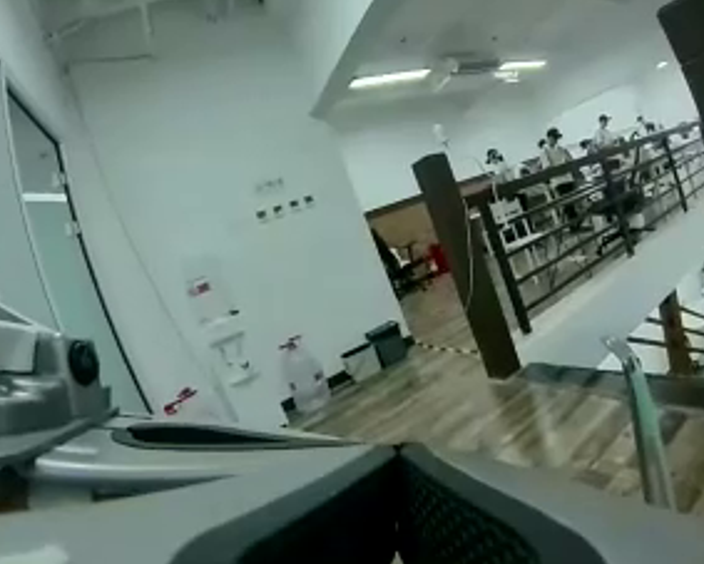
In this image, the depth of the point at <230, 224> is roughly 2.76 metres.
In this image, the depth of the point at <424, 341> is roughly 3.25 metres.
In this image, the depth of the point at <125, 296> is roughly 2.45 metres.
